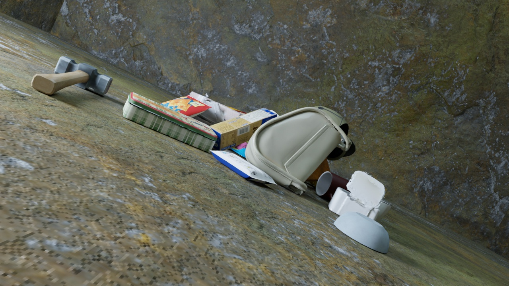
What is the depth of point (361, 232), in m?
0.662
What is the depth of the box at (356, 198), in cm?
86.5
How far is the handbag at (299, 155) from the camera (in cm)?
89.7
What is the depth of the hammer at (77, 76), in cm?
73.8
